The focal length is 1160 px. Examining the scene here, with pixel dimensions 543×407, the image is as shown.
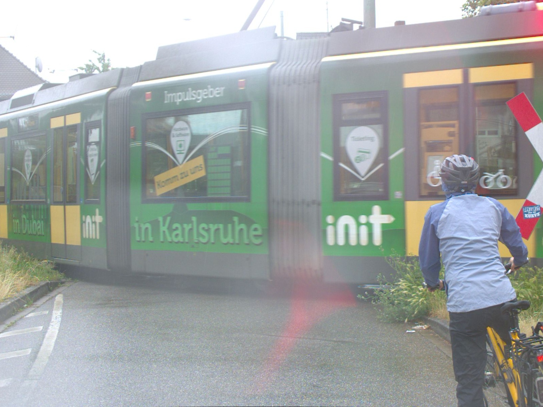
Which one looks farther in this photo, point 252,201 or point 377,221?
point 252,201

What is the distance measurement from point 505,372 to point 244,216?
862 centimetres

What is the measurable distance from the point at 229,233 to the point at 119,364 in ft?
18.3

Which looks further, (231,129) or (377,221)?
(231,129)

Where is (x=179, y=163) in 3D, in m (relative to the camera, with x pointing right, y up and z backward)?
(-1.27, 0.55, -15.99)

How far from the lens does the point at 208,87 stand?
15.4 meters

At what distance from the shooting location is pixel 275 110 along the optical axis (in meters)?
14.6

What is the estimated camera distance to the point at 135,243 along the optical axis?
659 inches

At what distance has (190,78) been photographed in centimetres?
1587

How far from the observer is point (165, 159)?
15798mm

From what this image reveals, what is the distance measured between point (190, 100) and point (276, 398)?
8.08m

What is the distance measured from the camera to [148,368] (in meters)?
9.33

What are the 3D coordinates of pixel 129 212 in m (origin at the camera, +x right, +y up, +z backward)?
(-2.09, -0.13, -17.03)

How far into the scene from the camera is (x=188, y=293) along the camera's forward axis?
16.5 meters

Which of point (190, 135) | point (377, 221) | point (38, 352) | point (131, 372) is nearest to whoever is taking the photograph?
point (131, 372)

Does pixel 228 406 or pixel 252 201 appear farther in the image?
pixel 252 201

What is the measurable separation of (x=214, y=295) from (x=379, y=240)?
116 inches

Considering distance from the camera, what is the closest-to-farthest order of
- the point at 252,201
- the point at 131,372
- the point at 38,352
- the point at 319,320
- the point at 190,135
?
the point at 131,372
the point at 38,352
the point at 319,320
the point at 252,201
the point at 190,135

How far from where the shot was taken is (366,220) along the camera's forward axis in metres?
13.7

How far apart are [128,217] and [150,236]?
714 mm

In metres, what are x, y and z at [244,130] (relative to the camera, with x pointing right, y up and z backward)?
(-0.34, 0.94, -15.03)

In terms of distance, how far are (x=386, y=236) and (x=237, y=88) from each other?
9.52 ft

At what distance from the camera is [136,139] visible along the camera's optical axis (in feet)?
55.0
